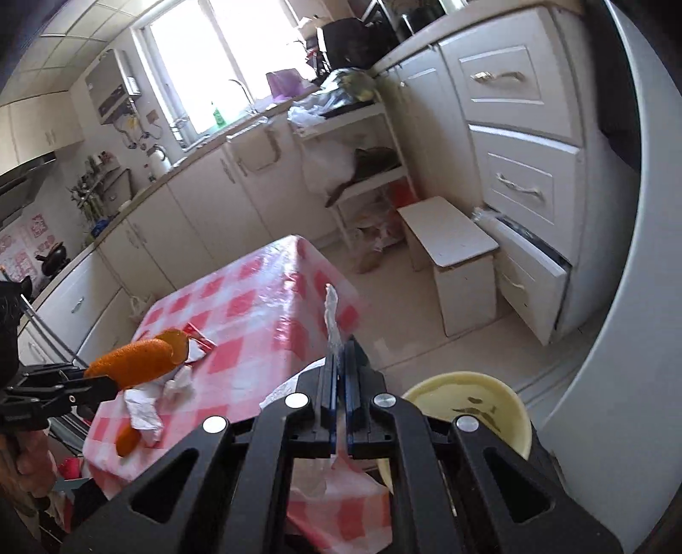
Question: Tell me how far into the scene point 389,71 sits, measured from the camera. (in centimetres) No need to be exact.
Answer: 68

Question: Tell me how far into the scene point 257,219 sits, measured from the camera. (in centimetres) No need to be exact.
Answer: 123

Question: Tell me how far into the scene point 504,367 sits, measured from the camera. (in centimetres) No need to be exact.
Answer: 55

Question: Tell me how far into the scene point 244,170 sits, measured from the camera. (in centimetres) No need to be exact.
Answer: 107

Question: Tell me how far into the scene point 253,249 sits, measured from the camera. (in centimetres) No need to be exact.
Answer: 132

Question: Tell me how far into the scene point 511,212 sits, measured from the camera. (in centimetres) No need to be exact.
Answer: 48

